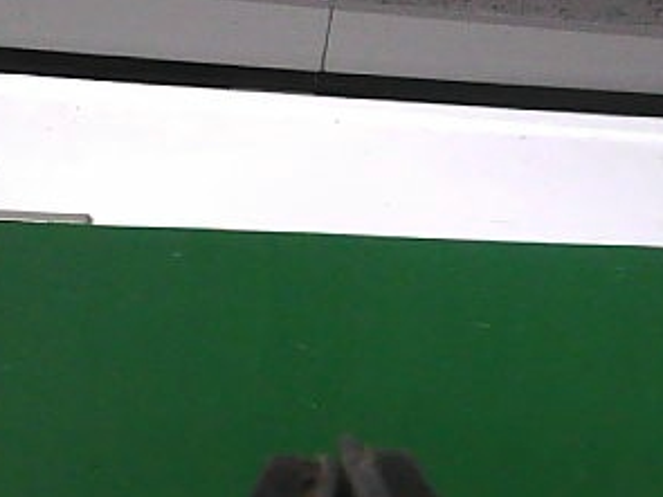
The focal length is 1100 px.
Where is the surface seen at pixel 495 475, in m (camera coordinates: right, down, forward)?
(0.048, 0.067, 0.323)

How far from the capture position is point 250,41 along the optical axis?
21.63 inches

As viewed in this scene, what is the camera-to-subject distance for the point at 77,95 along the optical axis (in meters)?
0.538

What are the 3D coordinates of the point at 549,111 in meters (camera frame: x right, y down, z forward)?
(0.115, -0.072, 0.583)

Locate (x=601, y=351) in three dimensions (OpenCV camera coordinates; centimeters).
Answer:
(8.9, 3.4, 36.4)

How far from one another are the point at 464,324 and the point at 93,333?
120 mm

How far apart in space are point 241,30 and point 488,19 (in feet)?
0.399

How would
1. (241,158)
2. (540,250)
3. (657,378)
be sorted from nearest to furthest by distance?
(657,378), (540,250), (241,158)

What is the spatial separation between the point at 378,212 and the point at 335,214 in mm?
20

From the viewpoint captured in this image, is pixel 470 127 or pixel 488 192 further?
pixel 470 127

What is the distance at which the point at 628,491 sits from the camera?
32.5 centimetres

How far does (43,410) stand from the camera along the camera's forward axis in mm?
318

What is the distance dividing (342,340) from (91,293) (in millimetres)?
82

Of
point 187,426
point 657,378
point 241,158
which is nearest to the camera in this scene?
point 187,426

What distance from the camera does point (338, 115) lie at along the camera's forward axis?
1.827 feet

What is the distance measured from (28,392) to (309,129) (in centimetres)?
25.6

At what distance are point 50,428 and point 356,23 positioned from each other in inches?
11.64

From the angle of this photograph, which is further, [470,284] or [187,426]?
[470,284]

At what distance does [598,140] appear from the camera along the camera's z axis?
57.0 cm

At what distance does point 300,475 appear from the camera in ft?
0.348

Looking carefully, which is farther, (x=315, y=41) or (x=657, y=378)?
(x=315, y=41)

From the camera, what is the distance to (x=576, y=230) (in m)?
0.517

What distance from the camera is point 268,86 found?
0.566 m
